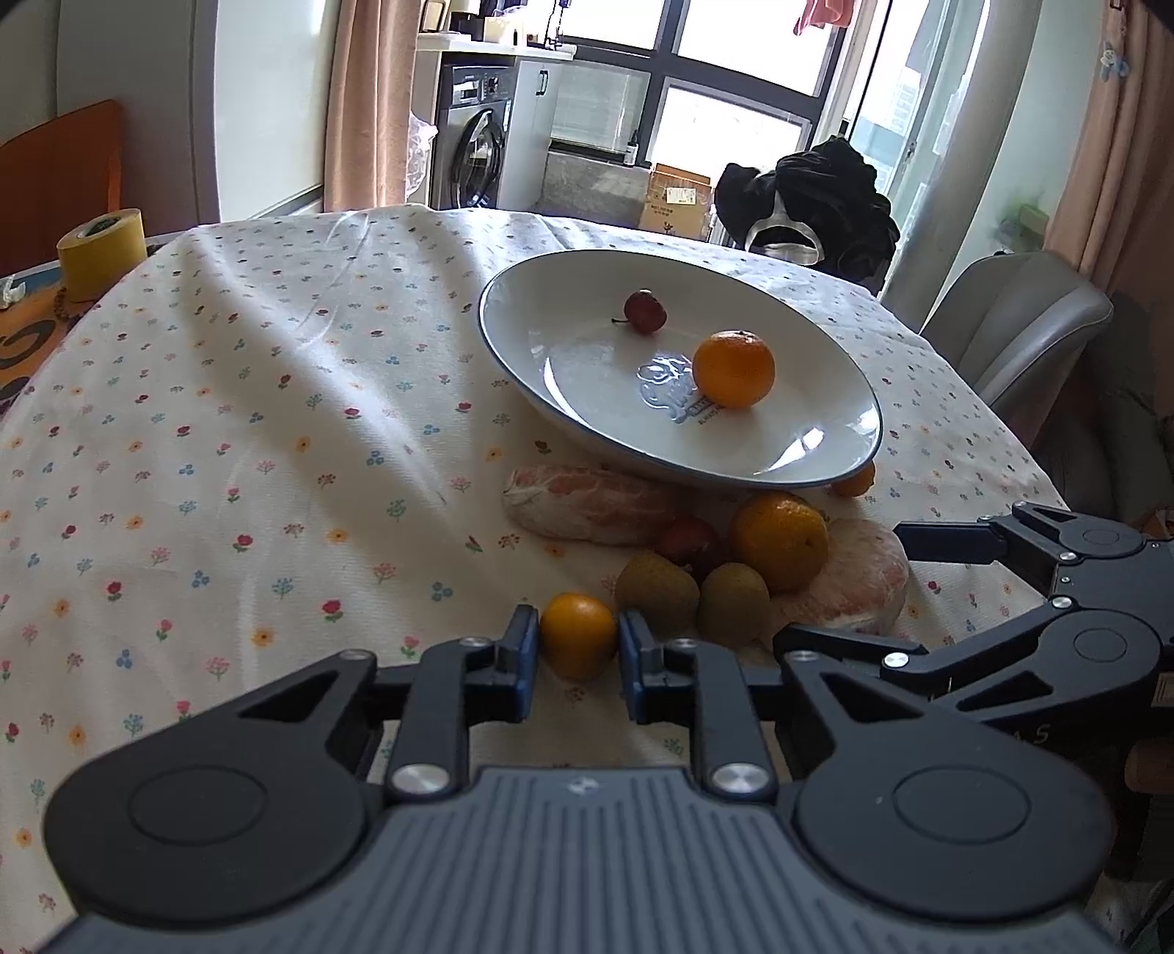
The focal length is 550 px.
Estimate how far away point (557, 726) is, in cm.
14.8
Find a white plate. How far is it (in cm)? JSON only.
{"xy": [617, 389], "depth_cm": 26.3}
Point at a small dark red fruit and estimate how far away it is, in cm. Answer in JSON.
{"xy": [646, 316], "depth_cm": 29.8}
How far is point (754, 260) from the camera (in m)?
0.490
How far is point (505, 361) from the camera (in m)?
0.211
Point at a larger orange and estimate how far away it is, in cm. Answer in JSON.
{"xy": [776, 531], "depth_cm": 17.8}
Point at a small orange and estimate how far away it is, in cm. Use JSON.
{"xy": [731, 362], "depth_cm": 25.5}
